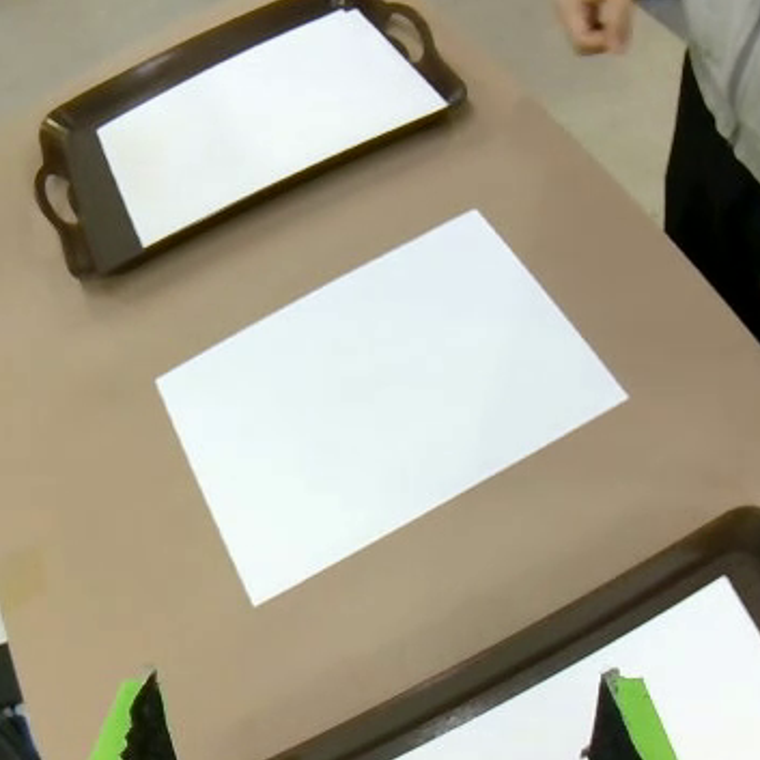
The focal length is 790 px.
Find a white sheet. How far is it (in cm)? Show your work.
Position in the image: (425, 371)
Edges: (203, 494), (552, 301)
Apparent span = √((552 − 203)² + (494 − 301)²) = 399 px
Real span ≈ 26.0 cm
Depth = focal length × real span / apparent span = 790 × 26.0 / 399 = 51.5 cm
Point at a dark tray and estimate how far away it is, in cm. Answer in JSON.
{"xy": [95, 227], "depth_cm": 61.4}
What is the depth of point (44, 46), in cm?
210.5
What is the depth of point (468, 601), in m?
0.434
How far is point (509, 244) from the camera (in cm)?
51.9
